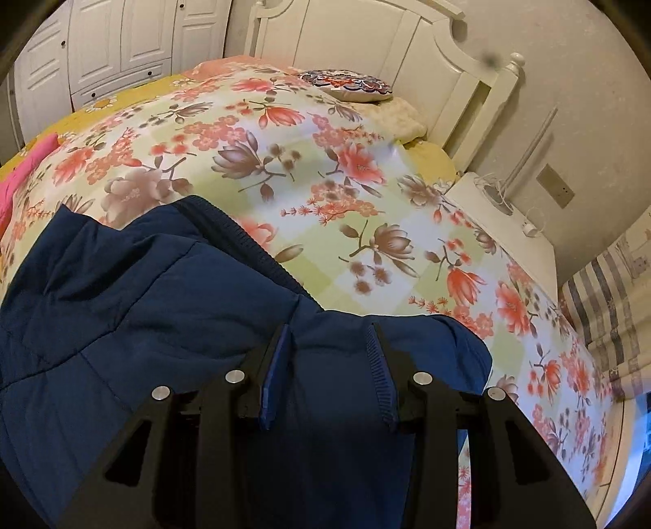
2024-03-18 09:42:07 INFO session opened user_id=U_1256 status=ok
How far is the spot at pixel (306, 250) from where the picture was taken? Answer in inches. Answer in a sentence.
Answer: The camera is separated from the spot at pixel (306, 250) by 9.1 inches.
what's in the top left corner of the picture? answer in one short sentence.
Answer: it's a white wardrobe with panelled doors.
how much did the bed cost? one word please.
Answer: unknown
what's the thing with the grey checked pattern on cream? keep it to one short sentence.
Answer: it's a piece of hanging fabric that looks like a curtain.
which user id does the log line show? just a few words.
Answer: user id U_1256
